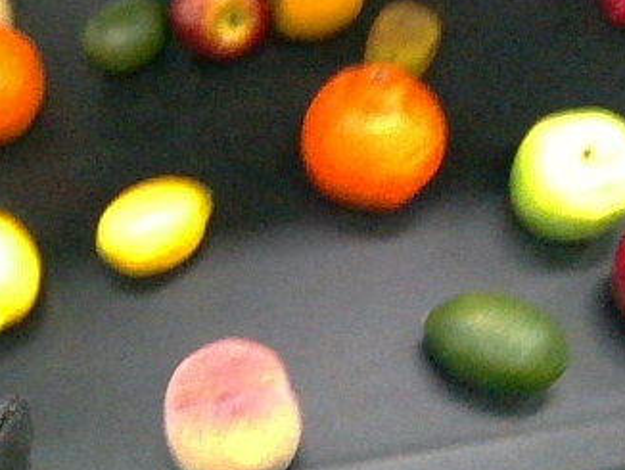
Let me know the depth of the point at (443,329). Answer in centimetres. 42.0 cm
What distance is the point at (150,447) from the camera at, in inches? 16.6 in
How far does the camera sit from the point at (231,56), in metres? 0.601 m
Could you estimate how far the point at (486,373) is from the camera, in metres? 0.408 m
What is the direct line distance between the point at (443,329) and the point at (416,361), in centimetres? 3.7 cm
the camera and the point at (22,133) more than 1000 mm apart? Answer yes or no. No
